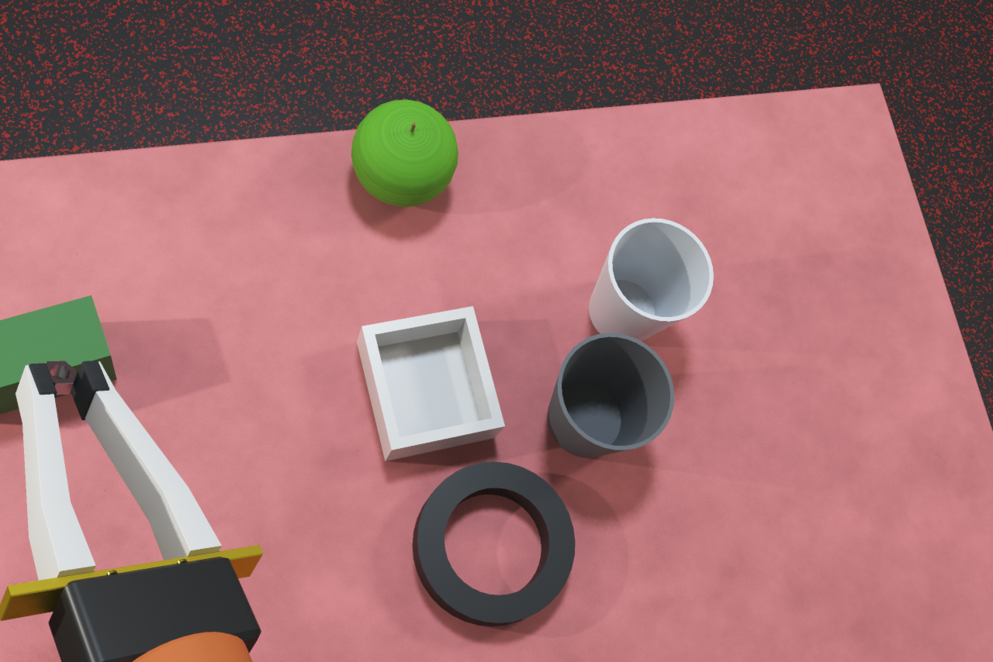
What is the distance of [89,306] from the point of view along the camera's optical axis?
848 mm

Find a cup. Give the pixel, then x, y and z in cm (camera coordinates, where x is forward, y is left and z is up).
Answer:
[651,280], at (98.7, -12.2, 4.0)

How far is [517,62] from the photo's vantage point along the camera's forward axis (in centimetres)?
187.7

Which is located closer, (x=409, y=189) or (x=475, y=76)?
(x=409, y=189)

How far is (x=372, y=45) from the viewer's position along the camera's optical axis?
183.5 cm

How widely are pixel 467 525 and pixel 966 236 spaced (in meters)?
1.308

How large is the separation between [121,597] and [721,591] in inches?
20.28

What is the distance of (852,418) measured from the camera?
1007mm

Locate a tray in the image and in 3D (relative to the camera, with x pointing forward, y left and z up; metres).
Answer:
(429,383), at (0.939, 0.050, -0.039)

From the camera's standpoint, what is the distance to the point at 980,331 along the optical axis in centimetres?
189.7

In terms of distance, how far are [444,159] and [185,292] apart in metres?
0.215

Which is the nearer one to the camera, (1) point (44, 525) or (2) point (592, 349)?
(1) point (44, 525)

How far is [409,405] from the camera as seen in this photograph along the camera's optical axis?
0.930 meters

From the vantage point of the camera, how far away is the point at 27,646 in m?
0.826

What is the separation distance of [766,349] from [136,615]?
604 millimetres

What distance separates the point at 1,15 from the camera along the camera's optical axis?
1727 millimetres

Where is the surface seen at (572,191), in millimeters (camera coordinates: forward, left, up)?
(1019, -61, 113)

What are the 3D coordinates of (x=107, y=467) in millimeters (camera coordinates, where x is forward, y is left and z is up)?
(873, 270, -95)
